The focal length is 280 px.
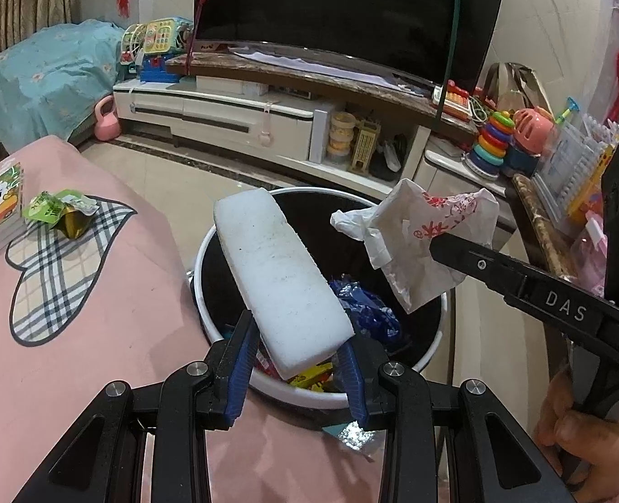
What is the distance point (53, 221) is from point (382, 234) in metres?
0.307

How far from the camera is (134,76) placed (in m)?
1.087

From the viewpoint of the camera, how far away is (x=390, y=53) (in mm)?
801

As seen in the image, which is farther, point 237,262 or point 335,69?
point 335,69

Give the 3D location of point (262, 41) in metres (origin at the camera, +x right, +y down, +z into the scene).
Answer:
(-0.179, -0.862, 0.906)

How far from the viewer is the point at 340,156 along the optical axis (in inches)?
39.98

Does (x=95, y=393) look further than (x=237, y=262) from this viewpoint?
Yes

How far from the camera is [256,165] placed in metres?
1.137

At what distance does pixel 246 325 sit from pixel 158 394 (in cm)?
3.9

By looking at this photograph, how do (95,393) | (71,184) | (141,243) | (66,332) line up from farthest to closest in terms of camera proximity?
(71,184) > (141,243) > (66,332) > (95,393)

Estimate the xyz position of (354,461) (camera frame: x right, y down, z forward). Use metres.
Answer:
(0.034, 0.146, 0.154)

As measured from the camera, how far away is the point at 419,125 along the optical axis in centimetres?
80.5

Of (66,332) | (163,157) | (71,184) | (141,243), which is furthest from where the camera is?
(163,157)

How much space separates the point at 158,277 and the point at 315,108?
893mm

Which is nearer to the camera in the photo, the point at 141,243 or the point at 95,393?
the point at 95,393

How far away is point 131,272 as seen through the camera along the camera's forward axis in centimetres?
21.1

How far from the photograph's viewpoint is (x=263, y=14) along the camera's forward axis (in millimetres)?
812

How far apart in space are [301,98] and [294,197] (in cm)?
88.1

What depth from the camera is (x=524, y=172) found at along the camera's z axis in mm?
709

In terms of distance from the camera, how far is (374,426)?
0.062 meters

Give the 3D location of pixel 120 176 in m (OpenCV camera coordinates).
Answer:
(-0.847, -0.338, 1.024)

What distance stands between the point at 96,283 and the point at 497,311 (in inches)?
32.76

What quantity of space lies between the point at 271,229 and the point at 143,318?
6.00 inches
